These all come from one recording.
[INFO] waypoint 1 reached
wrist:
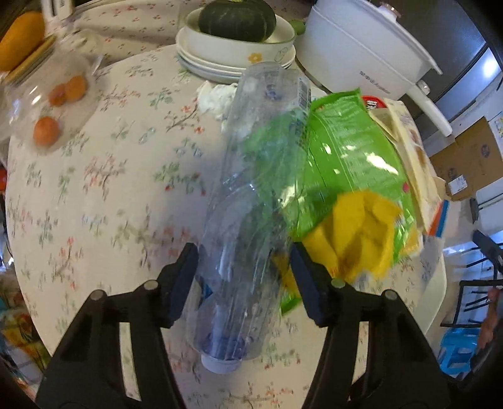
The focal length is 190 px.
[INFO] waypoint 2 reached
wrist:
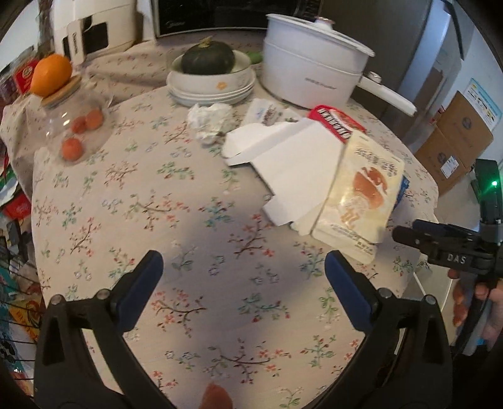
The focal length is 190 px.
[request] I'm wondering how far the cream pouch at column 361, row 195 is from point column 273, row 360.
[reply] 21.0 centimetres
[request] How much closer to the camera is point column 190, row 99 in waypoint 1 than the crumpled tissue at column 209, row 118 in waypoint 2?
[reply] 4.1 centimetres
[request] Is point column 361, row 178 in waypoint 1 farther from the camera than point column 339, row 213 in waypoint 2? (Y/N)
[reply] N
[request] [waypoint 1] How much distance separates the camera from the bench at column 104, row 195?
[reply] 15.8 centimetres
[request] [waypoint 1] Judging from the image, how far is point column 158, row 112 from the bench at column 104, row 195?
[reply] 11.2 centimetres
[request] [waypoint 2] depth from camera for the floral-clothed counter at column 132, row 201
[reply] 21.5 centimetres
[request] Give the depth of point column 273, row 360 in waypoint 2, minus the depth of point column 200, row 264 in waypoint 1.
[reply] 3.7 centimetres
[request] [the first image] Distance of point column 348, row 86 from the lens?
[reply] 22.5 centimetres
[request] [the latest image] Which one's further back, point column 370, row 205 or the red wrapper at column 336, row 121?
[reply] The red wrapper at column 336, row 121
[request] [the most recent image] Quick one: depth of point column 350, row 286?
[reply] 7.5 centimetres
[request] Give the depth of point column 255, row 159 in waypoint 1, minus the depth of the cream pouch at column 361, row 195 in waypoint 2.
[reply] -9.5 centimetres
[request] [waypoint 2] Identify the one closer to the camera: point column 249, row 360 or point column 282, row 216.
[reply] Point column 249, row 360
